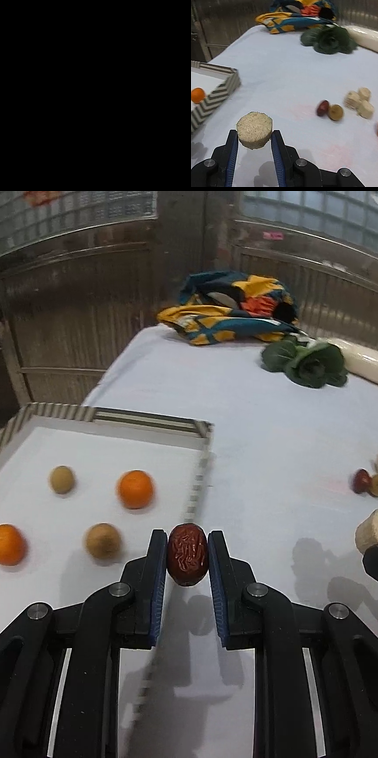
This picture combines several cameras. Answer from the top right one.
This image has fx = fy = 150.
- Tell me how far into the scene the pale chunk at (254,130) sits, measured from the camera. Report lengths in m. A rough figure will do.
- Depth: 0.11 metres.
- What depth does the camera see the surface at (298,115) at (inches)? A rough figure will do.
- 9 inches from the camera.
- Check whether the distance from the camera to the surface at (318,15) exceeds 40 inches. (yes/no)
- no
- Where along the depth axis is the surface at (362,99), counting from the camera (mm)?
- 251 millimetres, roughly.
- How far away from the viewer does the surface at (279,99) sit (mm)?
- About 263 millimetres from the camera.
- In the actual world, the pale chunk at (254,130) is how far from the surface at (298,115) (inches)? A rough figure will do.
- My estimate is 5 inches.
